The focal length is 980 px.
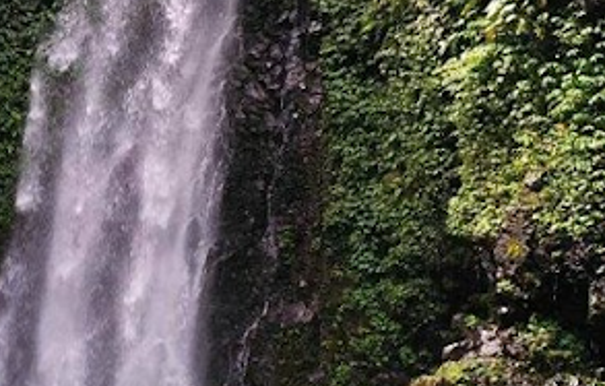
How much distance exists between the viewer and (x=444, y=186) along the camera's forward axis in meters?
9.42

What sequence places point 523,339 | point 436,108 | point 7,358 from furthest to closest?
point 7,358 → point 436,108 → point 523,339

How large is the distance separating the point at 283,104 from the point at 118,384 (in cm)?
377

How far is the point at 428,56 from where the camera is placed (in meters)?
9.98

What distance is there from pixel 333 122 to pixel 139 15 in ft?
12.7

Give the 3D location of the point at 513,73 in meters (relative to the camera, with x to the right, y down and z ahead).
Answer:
(1.80, -1.03, 8.57)

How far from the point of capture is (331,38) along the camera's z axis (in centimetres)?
1137

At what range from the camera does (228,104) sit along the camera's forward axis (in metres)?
11.9

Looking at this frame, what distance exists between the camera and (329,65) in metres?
11.3

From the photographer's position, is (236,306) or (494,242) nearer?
(494,242)

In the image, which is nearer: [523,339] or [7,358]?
[523,339]

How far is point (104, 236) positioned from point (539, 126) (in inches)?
240

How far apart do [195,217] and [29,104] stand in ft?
10.3

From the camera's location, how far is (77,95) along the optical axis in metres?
13.1

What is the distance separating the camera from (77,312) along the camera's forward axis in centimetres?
1195

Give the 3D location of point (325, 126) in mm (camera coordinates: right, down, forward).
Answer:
(252, -748, 11102)

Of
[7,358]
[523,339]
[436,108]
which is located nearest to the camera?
[523,339]

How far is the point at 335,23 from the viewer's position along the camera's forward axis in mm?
11401

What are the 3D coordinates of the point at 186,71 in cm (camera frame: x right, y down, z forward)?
(-152, -160, 1274)

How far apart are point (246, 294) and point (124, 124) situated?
3182mm

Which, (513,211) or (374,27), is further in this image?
(374,27)

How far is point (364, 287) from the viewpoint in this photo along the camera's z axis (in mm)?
9968

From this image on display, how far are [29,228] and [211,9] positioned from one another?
377cm
